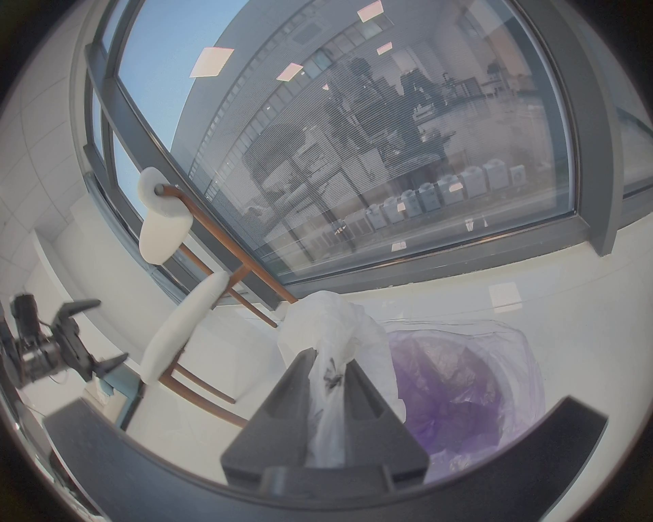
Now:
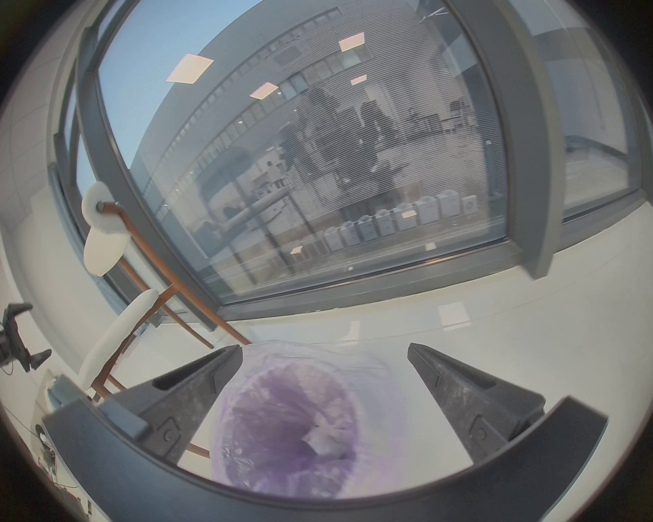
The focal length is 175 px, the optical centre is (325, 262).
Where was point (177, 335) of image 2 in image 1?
[235, 315]
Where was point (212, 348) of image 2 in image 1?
[277, 328]
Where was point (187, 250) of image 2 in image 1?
[246, 231]
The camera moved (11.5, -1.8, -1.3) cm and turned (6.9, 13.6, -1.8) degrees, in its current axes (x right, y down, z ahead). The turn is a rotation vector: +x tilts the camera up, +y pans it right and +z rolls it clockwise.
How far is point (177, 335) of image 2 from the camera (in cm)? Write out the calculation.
Same point in image 1: (235, 315)
Lens distortion: too large to triangulate
Depth by eye: about 107.5 cm
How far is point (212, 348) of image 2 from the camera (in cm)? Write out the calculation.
Same point in image 1: (277, 328)
Lens distortion: too large to triangulate
Depth by eye: about 77.6 cm
